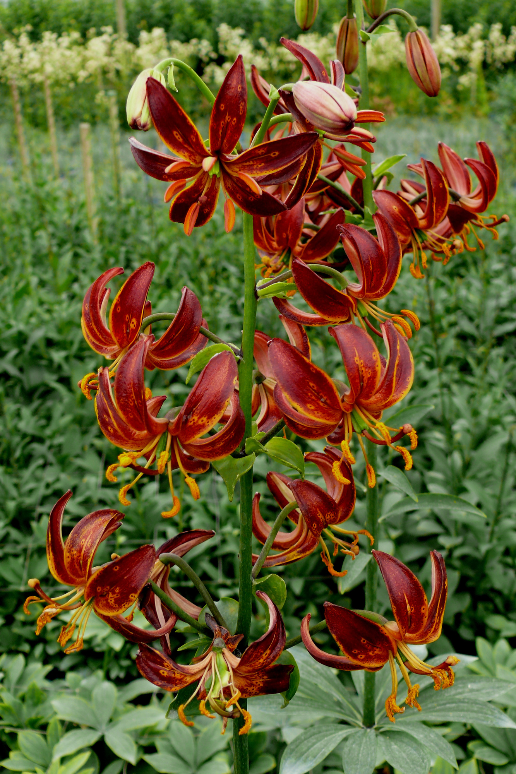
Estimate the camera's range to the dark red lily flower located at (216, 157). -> Somewhere near 0.432 meters.
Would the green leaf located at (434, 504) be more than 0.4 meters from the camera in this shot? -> yes
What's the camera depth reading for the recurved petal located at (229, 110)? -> Somewhere near 0.420 meters.
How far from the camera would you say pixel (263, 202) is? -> 0.430 meters or so.
